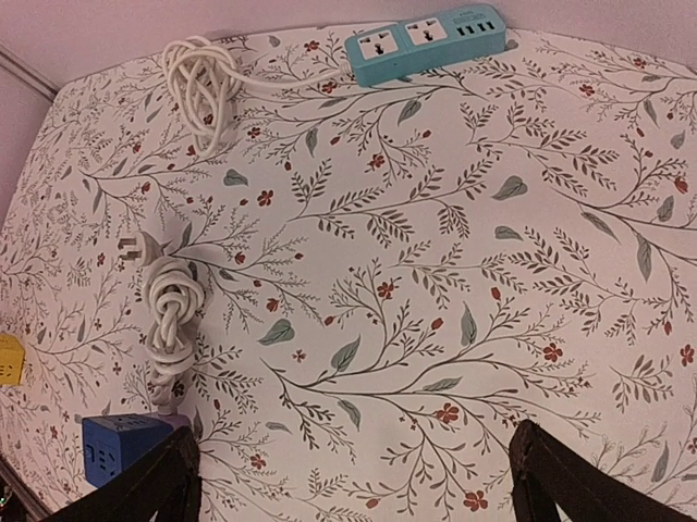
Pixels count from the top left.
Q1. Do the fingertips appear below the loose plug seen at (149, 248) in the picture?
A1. yes

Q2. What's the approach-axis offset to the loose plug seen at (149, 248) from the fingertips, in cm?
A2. 22.5 centimeters

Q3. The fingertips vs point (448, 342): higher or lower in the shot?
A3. lower

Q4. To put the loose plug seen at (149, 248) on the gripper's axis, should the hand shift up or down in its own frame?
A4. down

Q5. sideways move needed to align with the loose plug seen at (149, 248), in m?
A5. 0.186 meters left

